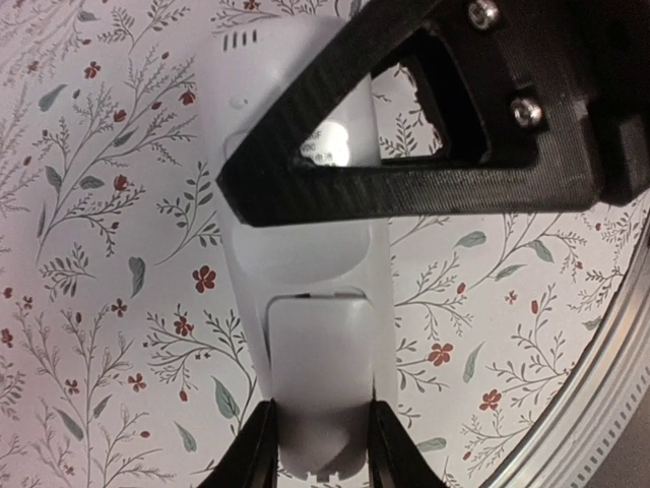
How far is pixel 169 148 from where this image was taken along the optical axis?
0.220 m

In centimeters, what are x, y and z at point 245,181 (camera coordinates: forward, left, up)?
(7.0, 1.6, 1.2)

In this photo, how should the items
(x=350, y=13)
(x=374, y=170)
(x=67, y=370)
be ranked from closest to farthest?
(x=374, y=170) → (x=67, y=370) → (x=350, y=13)

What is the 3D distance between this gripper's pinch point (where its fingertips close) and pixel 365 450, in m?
0.018

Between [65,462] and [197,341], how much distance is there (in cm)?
18.3

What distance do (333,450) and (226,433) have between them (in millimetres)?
157

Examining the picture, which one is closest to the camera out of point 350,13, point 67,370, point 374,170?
point 374,170

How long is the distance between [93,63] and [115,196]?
0.124 m

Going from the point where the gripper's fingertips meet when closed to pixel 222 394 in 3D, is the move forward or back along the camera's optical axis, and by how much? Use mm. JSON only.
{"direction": "forward", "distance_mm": 119}

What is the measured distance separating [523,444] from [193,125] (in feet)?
1.190

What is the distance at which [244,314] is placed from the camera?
0.300ft

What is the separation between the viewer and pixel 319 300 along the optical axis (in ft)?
0.277

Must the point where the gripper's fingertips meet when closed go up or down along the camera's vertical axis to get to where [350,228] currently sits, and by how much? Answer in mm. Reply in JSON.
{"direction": "up", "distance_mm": 55}

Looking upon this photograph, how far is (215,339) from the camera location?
214 millimetres

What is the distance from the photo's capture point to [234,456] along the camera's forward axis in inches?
2.50

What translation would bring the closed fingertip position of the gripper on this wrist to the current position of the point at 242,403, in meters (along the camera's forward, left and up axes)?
(0.120, 0.054, -0.058)

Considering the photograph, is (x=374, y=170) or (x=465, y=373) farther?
(x=465, y=373)

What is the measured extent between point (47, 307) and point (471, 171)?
0.287m

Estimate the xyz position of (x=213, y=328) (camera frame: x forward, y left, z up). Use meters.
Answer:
(0.215, 0.071, -0.059)

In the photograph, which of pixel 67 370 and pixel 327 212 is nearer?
pixel 327 212

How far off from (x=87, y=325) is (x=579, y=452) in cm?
44.3

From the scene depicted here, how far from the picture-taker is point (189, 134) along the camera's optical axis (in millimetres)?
222

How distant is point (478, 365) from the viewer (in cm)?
22.5

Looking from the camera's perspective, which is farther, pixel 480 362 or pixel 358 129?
pixel 480 362

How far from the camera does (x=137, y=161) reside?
218 mm

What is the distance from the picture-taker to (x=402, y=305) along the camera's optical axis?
8.83 inches

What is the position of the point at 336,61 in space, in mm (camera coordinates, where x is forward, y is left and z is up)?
(60, -3, 34)
